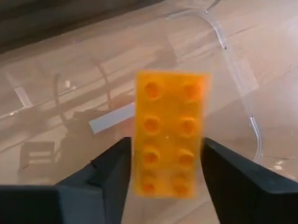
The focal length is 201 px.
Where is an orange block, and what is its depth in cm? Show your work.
Position in the image: (168, 133)
Edges: (166, 197), (173, 72)
Apparent size = √((173 - 166)² + (197 - 72)²) = 125 px
True size ≈ 6.0 cm
Distance from the camera = focal length × true size / apparent size = 201 × 6.0 / 125 = 9.6 cm
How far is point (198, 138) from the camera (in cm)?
9.6
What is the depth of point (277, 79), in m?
0.18
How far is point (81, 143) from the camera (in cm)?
13.1
